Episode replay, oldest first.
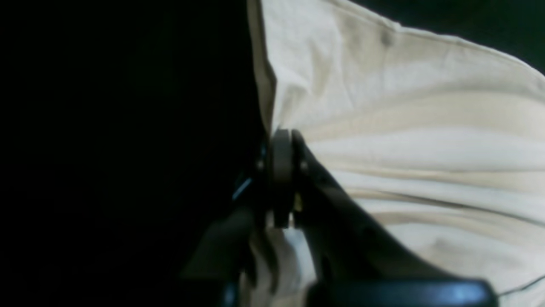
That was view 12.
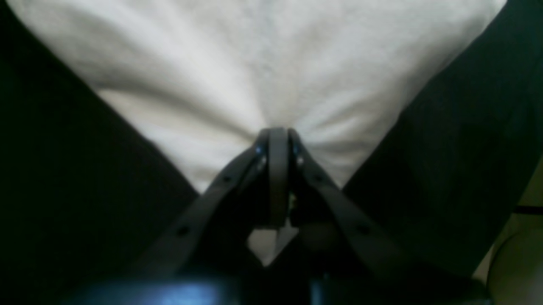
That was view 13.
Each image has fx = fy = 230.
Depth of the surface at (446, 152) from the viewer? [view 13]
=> 0.158 metres
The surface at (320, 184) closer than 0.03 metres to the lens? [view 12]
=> no
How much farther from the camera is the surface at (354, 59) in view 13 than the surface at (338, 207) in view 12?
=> 0.062 metres
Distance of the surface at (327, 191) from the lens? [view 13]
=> 0.076 metres
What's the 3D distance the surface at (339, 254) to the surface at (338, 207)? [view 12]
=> 0.013 metres
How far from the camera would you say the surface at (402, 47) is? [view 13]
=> 0.135 metres
